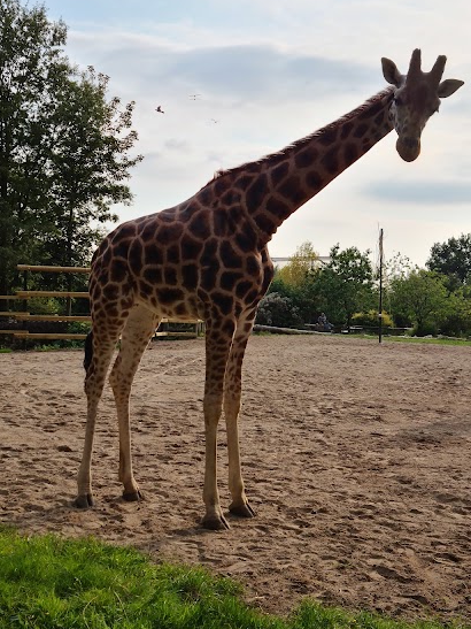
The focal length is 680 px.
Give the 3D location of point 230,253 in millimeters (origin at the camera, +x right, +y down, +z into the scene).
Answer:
(-38, -446, 4960)

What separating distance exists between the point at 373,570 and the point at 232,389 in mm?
1816

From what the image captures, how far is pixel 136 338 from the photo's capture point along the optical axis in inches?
234

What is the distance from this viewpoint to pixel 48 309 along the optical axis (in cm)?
2195

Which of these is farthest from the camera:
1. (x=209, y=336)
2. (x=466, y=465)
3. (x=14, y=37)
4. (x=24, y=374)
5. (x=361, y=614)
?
(x=14, y=37)

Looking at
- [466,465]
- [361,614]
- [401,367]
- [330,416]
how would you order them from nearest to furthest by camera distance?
[361,614], [466,465], [330,416], [401,367]

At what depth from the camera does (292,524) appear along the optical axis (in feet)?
16.2

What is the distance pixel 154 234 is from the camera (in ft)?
17.6

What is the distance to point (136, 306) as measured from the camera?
573 centimetres

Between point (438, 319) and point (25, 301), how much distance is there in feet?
69.4

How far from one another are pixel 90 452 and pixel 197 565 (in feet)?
5.63

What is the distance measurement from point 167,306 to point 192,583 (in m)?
2.31

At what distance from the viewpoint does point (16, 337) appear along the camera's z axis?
1915 centimetres

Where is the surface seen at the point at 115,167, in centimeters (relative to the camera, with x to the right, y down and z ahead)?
(-445, -546, 2524)

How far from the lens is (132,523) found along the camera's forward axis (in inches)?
193

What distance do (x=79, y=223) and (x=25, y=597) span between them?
22848mm

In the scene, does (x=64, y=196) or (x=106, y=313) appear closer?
(x=106, y=313)

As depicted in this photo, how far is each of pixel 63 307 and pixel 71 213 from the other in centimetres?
346

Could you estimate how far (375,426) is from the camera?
341 inches

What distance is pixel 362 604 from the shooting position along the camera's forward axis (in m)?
3.63

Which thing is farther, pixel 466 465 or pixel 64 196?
pixel 64 196

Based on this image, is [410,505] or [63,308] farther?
[63,308]

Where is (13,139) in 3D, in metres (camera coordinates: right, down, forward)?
(-7.73, -6.08, 23.75)
